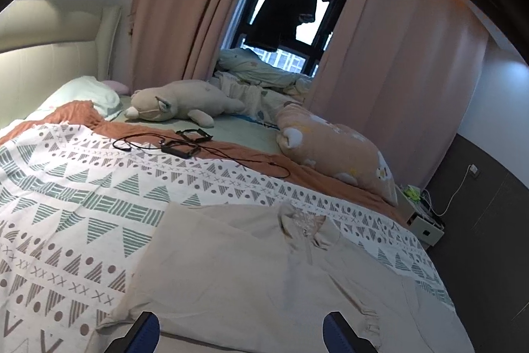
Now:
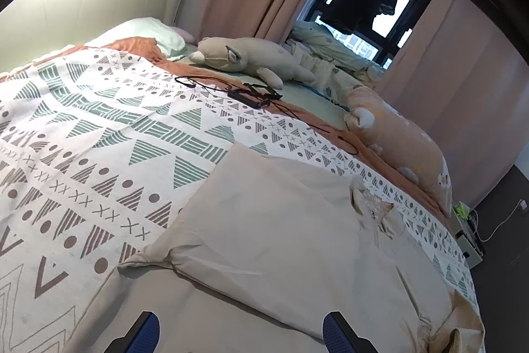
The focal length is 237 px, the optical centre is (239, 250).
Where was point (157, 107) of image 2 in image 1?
[101, 180]
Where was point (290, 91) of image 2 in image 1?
[222, 126]
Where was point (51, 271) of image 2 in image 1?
[50, 340]
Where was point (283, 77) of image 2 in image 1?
[214, 114]
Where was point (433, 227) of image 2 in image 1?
[376, 223]
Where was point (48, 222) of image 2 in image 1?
[38, 303]
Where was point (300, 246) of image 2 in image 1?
[231, 283]
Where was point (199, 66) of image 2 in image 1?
[134, 121]
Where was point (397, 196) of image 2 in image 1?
[332, 205]
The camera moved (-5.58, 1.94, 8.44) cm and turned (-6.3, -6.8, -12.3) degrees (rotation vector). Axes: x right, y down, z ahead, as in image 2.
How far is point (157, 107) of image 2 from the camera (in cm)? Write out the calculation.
In image 1: (101, 180)
Lens distortion: too large to triangulate
Depth ≈ 43.4 cm
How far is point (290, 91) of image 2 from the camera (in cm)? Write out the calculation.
In image 1: (222, 126)
Lens distortion: too large to triangulate
Depth ≈ 89.9 cm
